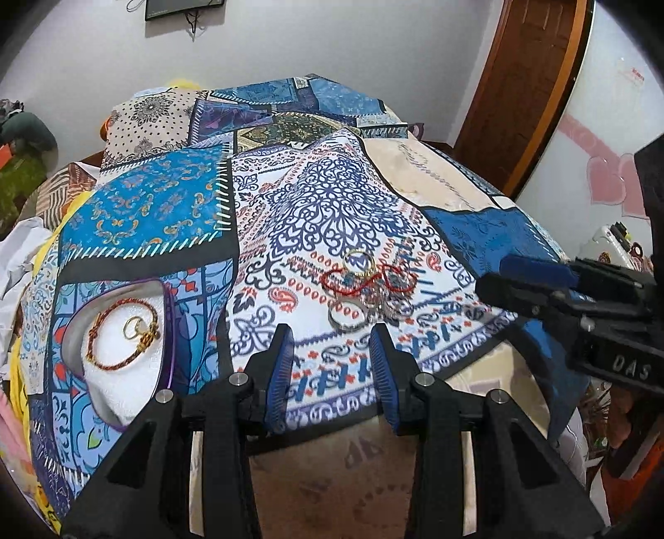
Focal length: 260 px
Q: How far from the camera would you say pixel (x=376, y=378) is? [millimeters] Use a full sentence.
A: Pixel (x=376, y=378) has a depth from the camera of 102 millimeters.
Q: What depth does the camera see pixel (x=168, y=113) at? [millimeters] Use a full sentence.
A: In this image, the depth of pixel (x=168, y=113) is roughly 412 millimeters.
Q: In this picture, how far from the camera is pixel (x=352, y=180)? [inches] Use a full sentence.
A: From the lens, pixel (x=352, y=180) is about 8.7 inches away.
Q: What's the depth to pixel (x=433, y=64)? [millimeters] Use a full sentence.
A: The distance from the camera to pixel (x=433, y=64) is 1301 millimeters.
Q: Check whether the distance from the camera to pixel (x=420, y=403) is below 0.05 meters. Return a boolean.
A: false
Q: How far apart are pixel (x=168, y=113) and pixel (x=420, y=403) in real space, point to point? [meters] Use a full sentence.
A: Taking depth into account, pixel (x=168, y=113) and pixel (x=420, y=403) are 0.660 meters apart.
